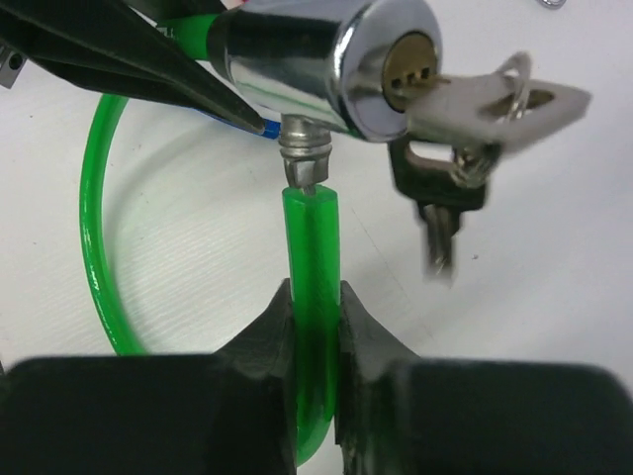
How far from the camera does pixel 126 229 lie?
0.840 ft

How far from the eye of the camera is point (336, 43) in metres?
0.064

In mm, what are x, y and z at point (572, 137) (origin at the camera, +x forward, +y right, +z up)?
(284, 187, 78)

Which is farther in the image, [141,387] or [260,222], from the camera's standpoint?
[260,222]

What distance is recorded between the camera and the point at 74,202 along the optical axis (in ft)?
0.851

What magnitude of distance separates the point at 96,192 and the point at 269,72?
204 millimetres

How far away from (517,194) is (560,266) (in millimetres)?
57

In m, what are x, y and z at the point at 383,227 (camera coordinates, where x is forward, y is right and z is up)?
(0.262, 0.043, 0.010)

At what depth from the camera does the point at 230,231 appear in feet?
0.847

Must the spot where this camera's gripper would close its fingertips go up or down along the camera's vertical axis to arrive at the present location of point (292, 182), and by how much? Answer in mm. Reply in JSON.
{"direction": "up", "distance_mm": 32}

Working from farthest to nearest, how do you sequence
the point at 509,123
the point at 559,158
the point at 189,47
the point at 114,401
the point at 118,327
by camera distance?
the point at 559,158
the point at 118,327
the point at 189,47
the point at 509,123
the point at 114,401

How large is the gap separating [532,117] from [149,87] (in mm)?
139

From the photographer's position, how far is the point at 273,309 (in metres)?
0.110

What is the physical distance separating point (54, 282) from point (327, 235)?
0.234 m

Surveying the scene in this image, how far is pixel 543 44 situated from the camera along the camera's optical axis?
0.997ft

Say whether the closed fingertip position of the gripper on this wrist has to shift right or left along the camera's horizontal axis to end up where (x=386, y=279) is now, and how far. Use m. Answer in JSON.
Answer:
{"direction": "right", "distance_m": 0.044}

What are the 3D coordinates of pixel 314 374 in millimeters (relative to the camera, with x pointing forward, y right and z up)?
(106, -2, -36)

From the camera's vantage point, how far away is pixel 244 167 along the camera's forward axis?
26.9 cm

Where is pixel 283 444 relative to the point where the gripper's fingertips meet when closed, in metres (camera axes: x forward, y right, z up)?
(-0.073, -0.007, -0.022)

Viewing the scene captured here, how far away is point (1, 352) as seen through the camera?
23.6cm

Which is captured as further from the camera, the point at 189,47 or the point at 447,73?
the point at 447,73

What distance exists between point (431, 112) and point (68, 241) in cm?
26.3

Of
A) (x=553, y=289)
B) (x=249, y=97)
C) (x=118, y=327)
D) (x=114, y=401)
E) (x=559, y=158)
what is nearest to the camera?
(x=114, y=401)

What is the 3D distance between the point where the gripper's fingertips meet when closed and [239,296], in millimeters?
112

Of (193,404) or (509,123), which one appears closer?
(193,404)

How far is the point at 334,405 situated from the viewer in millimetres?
115
